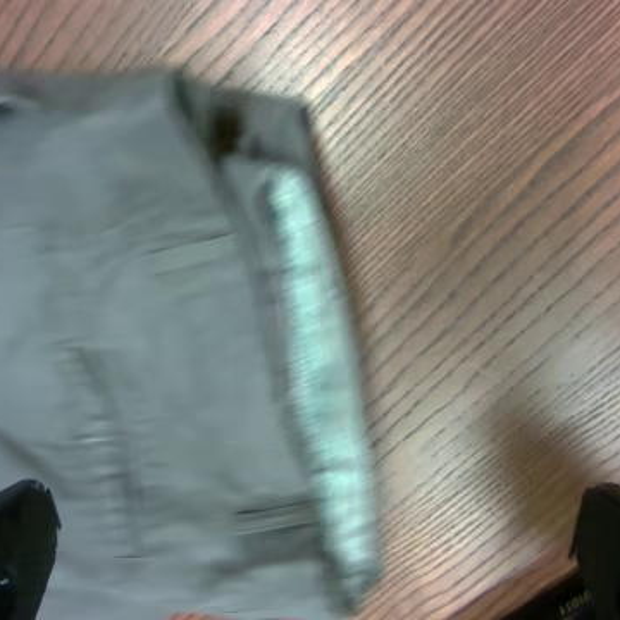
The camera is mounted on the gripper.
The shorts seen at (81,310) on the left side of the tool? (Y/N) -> Y
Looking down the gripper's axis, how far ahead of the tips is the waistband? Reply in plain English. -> Counting only the direction the gripper points, the waistband is ahead of the jaw tips by 18.5 cm.
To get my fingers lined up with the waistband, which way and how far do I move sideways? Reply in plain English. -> Relative to the jaws, the side-to-side position of the waistband is 0.3 cm to the left.
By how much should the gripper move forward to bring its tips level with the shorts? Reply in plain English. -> The forward offset of the shorts from the gripper's fingertips along the gripper's axis is 20.0 cm.
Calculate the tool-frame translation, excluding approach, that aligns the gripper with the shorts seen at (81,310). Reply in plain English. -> Aligning the claw with the shorts seen at (81,310) in the gripper's frame takes 12.7 cm to the left and 5.5 cm down.
